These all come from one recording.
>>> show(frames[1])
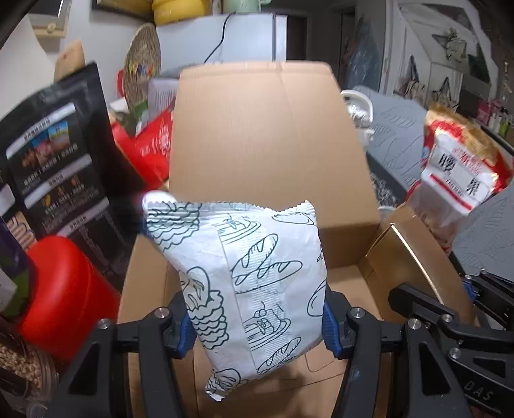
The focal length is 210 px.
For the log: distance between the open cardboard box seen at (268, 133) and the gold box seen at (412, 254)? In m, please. ~0.20 m
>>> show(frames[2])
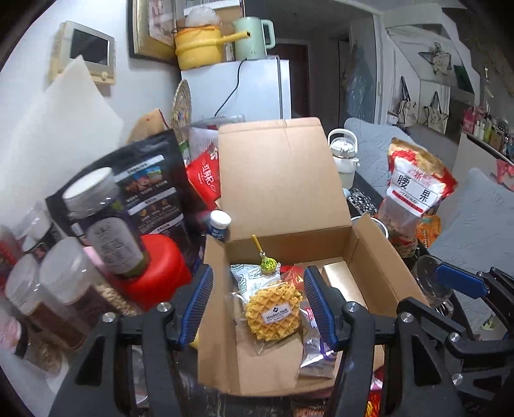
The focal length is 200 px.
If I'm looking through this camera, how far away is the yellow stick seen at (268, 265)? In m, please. ~0.31 m
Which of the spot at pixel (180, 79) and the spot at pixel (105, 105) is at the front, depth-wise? the spot at pixel (105, 105)
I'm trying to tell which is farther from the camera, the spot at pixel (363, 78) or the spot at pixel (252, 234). the spot at pixel (363, 78)
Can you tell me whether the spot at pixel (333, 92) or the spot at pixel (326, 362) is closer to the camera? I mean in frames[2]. the spot at pixel (326, 362)
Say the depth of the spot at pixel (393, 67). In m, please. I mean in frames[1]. ~1.14 m
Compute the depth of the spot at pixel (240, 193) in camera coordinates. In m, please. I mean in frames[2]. ~0.35 m
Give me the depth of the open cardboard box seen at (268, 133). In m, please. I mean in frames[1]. ~0.22 m
